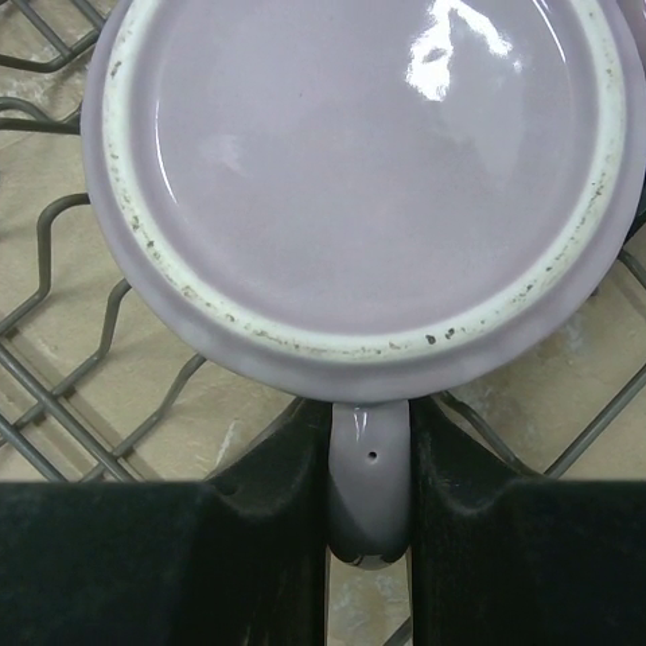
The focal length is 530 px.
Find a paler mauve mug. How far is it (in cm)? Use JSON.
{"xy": [362, 198], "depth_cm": 9.4}
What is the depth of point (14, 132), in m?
0.184
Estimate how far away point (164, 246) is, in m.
0.091
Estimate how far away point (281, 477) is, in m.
0.080
